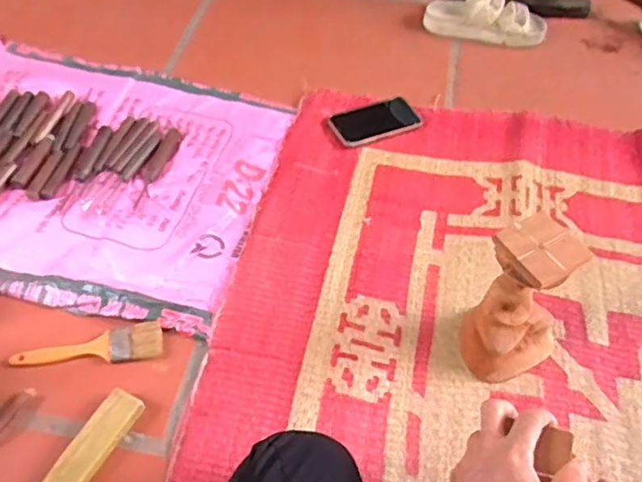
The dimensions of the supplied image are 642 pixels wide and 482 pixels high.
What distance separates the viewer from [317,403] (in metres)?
0.697

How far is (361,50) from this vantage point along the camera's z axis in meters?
1.137

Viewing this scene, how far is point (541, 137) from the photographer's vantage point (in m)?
0.985

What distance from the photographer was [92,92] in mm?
1000

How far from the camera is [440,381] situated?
726 mm

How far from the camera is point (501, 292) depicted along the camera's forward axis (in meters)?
0.699

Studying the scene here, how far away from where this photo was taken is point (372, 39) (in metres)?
1.159

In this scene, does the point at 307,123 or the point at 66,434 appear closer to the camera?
the point at 66,434

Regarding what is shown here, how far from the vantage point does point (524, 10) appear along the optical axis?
3.606 ft

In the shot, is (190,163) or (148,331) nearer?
(148,331)

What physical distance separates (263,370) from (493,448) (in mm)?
309

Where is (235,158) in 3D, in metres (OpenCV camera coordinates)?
(-0.133, -0.125, 0.926)

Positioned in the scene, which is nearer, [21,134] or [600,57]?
[21,134]

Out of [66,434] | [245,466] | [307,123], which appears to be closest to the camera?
[245,466]

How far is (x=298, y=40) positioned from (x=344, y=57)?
0.291ft

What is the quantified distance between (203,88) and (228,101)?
0.170 ft

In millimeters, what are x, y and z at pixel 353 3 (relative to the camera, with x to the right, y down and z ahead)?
(63, -467, 1217)

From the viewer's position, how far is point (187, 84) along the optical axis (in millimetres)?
1030

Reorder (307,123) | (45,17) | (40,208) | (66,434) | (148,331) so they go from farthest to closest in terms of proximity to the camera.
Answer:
(45,17)
(307,123)
(40,208)
(148,331)
(66,434)

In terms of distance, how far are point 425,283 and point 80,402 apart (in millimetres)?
462

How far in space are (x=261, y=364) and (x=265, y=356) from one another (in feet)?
0.042

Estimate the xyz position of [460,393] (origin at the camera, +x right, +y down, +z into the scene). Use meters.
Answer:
(0.167, 0.184, 0.718)

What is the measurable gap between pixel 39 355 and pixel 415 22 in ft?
2.925
